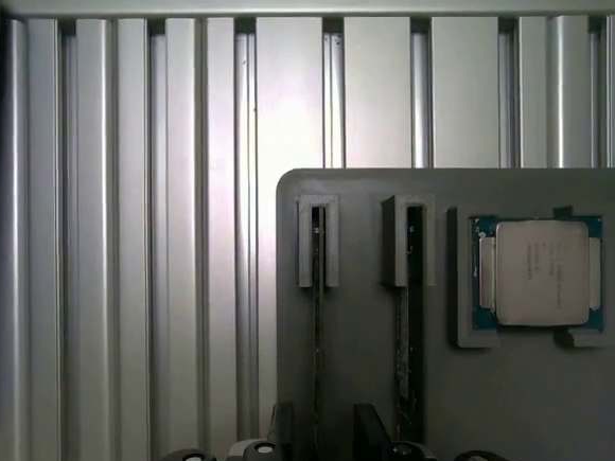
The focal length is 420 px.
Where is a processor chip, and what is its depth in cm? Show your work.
Pixel: (541, 269)
Edges: (541, 220), (541, 325)
Apparent span = 325 - 220 = 105 px
Actual span ≈ 4.2 cm
Depth = focal length * actual span / apparent span = 420 * 4.2 / 105 = 16.8 cm
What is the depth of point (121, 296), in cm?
18.8
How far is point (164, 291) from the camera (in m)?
0.189
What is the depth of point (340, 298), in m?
0.178
